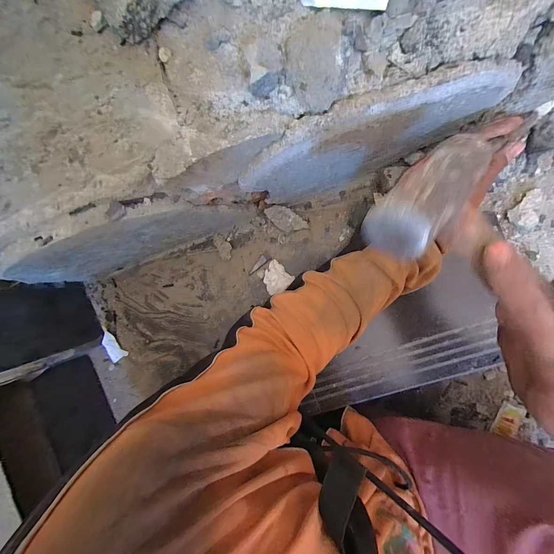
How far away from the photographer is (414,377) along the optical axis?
363mm

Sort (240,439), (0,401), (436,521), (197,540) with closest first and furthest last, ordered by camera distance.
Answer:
(197,540)
(240,439)
(0,401)
(436,521)

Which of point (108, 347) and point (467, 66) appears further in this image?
point (108, 347)

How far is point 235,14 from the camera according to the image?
204 millimetres

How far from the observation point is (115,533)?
0.389 feet

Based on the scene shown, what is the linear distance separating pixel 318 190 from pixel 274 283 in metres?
0.14

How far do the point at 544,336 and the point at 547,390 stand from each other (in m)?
0.03

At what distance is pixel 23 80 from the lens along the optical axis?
23.8 cm

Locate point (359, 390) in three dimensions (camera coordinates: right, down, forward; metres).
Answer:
(0.115, 0.158, 0.373)

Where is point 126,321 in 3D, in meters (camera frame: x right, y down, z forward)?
(-0.233, 0.069, 0.415)

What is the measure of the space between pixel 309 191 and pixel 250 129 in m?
0.15

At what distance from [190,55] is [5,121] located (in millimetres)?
180

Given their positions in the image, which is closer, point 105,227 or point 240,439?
point 240,439

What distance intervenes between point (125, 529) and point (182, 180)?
0.23m

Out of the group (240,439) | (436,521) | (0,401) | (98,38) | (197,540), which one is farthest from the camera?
(436,521)

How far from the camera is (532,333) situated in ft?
0.50

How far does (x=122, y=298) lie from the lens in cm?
41.5

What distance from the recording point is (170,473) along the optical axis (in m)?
0.15

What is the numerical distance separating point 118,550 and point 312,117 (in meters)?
0.27

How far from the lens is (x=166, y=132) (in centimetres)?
21.5

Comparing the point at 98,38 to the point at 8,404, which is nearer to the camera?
the point at 98,38

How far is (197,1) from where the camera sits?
0.680 feet

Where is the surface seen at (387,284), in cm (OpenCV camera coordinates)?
(12.4, 0.9, 30.3)
